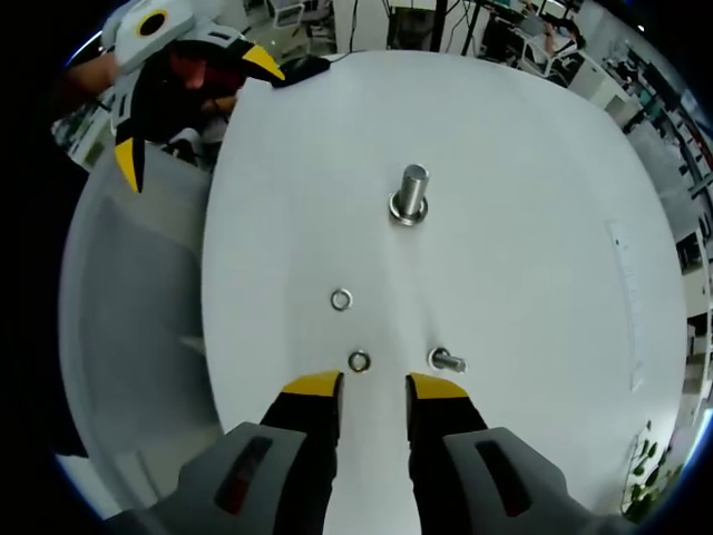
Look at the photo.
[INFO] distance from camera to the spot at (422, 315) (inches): 7.8
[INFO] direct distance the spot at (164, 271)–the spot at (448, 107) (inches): 16.7
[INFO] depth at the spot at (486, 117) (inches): 10.4
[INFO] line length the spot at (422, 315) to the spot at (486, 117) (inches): 12.2
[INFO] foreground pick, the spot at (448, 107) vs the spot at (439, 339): spot at (439, 339)
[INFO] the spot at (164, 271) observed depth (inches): 7.4
